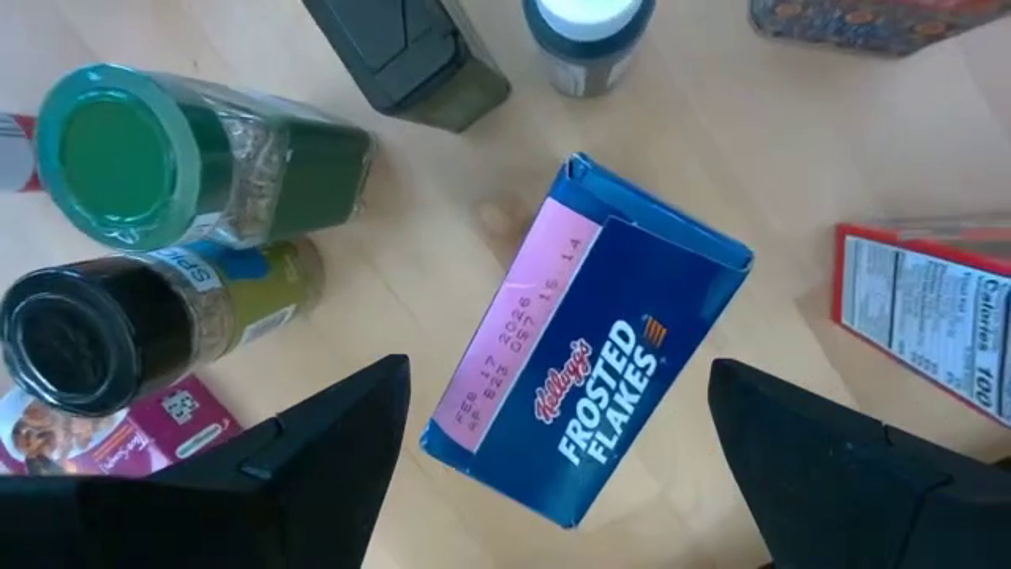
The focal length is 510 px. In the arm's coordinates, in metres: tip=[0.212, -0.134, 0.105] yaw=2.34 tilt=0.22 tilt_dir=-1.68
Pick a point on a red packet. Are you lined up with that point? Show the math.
Red packet: at (932, 308)
Where the gripper would land: (557, 379)
Error right in the image ~ 0.107 m
Error up in the image ~ 0.006 m
Image right, in the arm's axes = (cos(yaw), sin(yaw)) = (cos(2.34), sin(2.34)) = (-0.696, 0.718)
Image up, in the arm's axes = (-sin(yaw), cos(yaw)) = (-0.718, -0.696)
Move = error right * image right + error up * image up = 0.107 * (-0.696, 0.718) + 0.006 * (-0.718, -0.696) = (-0.079, 0.073) m
Target = tip + move = (0.212, -0.134) + (-0.079, 0.073) = (0.133, -0.061) m
Length of the move = sqrt((-0.079)**2 + 0.073**2) = 0.108 m
Lined up (within 0.02 m)? 0.108 >= 0.02, so no
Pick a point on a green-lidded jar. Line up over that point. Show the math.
Green-lidded jar: at (176, 150)
Where the gripper would land: (557, 379)
Error right in the image ~ -0.091 m
Error up in the image ~ 0.049 m
Image right, in the arm's axes = (cos(yaw), sin(yaw)) = (cos(2.34), sin(2.34)) = (-0.696, 0.718)
Image up, in the arm's axes = (-sin(yaw), cos(yaw)) = (-0.718, -0.696)
Move = error right * image right + error up * image up = -0.091 * (-0.696, 0.718) + 0.049 * (-0.718, -0.696) = (0.028, -0.099) m
Target = tip + move = (0.212, -0.134) + (0.028, -0.099) = (0.240, -0.233) m
Length of the move = sqrt(0.028**2 + (-0.099)**2) = 0.103 m
Already lined up (within 0.02 m)? 0.103 >= 0.02, so no
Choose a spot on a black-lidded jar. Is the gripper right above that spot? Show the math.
Black-lidded jar: at (119, 334)
Where the gripper would land: (557, 379)
Error right in the image ~ -0.120 m
Error up in the image ~ 0.002 m
Image right, in the arm's axes = (cos(yaw), sin(yaw)) = (cos(2.34), sin(2.34)) = (-0.696, 0.718)
Image up, in the arm's axes = (-sin(yaw), cos(yaw)) = (-0.718, -0.696)
Move = error right * image right + error up * image up = -0.120 * (-0.696, 0.718) + 0.002 * (-0.718, -0.696) = (0.082, -0.088) m
Target = tip + move = (0.212, -0.134) + (0.082, -0.088) = (0.294, -0.222) m
Length of the move = sqrt(0.082**2 + (-0.088)**2) = 0.120 m
Lined up (within 0.02 m)? 0.120 >= 0.02, so no
